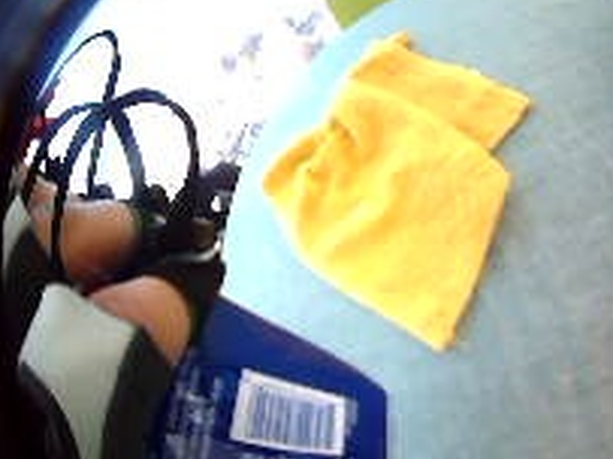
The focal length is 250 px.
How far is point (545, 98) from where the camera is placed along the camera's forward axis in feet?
0.347

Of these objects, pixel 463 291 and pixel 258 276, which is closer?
pixel 463 291

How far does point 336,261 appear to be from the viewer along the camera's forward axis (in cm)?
20.7

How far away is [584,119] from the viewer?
0.079 m

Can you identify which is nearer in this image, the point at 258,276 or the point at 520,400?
the point at 520,400

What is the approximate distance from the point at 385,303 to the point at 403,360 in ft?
0.141

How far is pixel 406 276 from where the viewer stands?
0.156m

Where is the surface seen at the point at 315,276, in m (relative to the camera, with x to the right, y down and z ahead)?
(0.008, 0.044, 0.232)

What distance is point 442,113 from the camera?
6.47 inches

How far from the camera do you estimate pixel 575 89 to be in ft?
0.280

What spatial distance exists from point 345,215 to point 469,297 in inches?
4.79

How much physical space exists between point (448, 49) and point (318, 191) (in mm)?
213

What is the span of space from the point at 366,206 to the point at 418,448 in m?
0.189

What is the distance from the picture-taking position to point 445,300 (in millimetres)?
129

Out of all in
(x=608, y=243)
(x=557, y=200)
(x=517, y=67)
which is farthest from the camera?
(x=517, y=67)

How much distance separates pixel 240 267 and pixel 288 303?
0.142m

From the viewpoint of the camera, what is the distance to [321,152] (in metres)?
0.236

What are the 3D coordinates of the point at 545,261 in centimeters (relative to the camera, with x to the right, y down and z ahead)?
(12.9, 1.6, 9.0)

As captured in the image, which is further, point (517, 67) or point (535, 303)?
point (517, 67)

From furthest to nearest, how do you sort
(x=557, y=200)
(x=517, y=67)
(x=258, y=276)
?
(x=258, y=276)
(x=517, y=67)
(x=557, y=200)

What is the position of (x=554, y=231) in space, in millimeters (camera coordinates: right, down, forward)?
(137, -2, 90)

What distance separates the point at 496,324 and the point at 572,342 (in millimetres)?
49

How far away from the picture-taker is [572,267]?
76 mm
